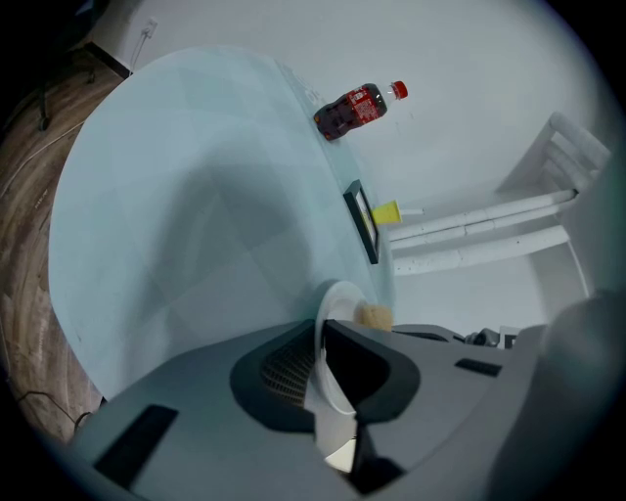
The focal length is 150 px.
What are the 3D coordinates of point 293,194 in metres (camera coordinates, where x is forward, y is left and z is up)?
(0.123, 0.019, 0.049)

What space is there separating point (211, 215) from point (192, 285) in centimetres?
3.4

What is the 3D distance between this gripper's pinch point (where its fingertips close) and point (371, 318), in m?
0.066

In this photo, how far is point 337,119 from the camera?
0.194m

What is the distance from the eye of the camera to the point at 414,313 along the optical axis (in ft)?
2.214

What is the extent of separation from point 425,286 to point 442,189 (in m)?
0.614

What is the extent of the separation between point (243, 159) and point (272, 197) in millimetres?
33

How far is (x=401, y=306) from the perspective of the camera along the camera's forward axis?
28.81 inches

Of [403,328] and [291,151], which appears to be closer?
[291,151]

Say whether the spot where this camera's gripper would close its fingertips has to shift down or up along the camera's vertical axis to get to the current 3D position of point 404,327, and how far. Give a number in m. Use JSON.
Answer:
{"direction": "down", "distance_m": 0.043}

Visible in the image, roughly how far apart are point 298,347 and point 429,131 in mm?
924

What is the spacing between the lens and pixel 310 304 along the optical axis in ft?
0.381

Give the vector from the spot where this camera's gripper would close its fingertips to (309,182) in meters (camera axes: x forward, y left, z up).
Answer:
(0.040, 0.015, 0.127)

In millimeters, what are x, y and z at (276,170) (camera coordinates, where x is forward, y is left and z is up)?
(109, 32, 65)

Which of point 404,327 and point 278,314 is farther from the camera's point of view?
point 404,327

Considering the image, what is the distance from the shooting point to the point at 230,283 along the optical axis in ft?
0.216

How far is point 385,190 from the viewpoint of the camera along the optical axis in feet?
2.682

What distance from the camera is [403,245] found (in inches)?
26.69

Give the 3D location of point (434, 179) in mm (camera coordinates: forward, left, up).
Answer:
(685, -704, 422)

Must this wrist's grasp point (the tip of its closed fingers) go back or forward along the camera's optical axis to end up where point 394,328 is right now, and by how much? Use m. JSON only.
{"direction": "forward", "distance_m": 0.048}

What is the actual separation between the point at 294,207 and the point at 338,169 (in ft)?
0.582

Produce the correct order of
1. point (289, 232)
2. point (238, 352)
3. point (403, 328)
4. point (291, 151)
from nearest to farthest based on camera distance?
point (238, 352), point (289, 232), point (291, 151), point (403, 328)

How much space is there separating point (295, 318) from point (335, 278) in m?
0.069

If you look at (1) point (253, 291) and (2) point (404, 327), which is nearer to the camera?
(1) point (253, 291)

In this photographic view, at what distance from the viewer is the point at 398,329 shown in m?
0.156

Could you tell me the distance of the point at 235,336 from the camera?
2.48 inches

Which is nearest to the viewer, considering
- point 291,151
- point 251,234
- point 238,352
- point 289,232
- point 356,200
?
point 238,352
